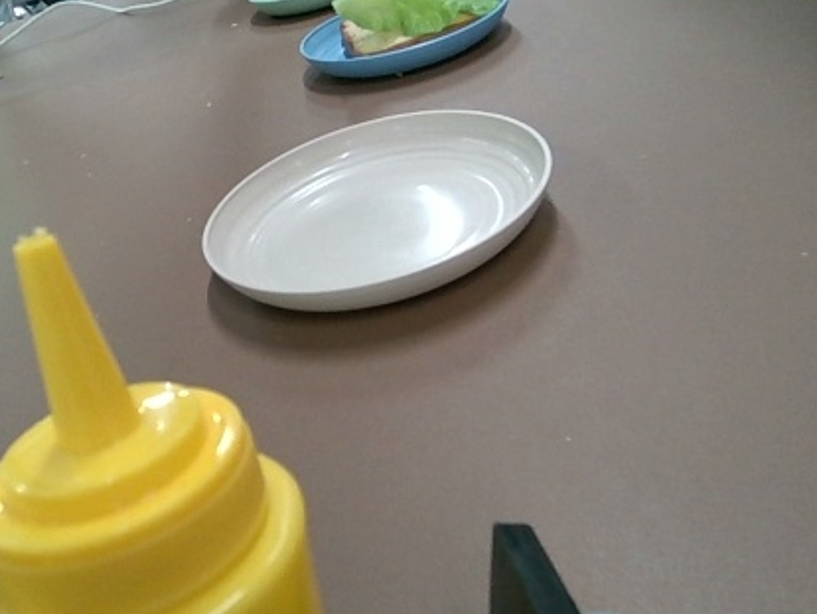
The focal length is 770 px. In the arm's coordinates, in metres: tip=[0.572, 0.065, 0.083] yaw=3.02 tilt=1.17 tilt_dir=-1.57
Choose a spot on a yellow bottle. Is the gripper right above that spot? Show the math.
Yellow bottle: pixel (143, 537)
Spot straight below the gripper: below the picture
Gap right in the picture ≈ 0.000 m
Gap up in the picture ≈ -0.040 m (measured in the arm's xy plane; from this camera angle, the point appears above the landing spot)
Picture right, in the arm's axes = (cos(yaw), sin(yaw)) = (cos(3.02), sin(3.02)) = (-0.993, 0.121)
Picture up, in the arm's axes = (-sin(yaw), cos(yaw)) = (-0.121, -0.993)
Move = gap right × picture right + gap up × picture up = 0.000 × (-0.993, 0.121) + (-0.040) × (-0.121, -0.993) = (0.005, 0.040) m
Target = tip + move = (0.572, 0.065) + (0.005, 0.040) = (0.577, 0.105) m
Distance to move = √(0.005² + 0.040²) = 0.040 m
Lined up (within 0.02 m)? 0.040 ≥ 0.02, so no
